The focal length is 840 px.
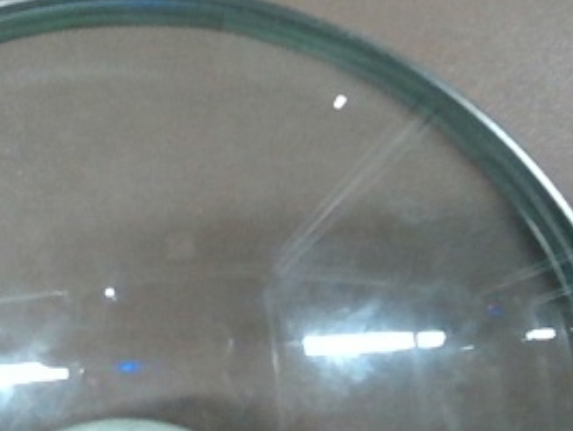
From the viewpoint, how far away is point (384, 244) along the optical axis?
7.76 inches

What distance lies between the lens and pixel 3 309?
0.183m

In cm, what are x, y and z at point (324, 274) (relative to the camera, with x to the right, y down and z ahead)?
(0.8, 1.4, 19.5)

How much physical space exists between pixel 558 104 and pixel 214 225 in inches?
3.30

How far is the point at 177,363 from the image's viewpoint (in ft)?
0.621

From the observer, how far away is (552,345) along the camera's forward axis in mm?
203

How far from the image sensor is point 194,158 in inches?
7.51

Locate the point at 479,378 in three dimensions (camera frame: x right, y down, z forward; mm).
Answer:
(45, 39, 200)

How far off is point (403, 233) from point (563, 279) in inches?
1.52

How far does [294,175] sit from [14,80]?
6.6 centimetres

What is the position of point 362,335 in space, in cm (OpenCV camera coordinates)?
(1.7, 2.8, 19.6)

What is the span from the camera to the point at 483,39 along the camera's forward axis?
203mm

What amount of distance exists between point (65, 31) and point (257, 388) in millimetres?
92

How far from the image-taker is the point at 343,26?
19.7cm

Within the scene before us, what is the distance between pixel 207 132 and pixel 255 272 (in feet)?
0.109

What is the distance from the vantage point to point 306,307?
194mm

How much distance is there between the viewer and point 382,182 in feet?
0.647
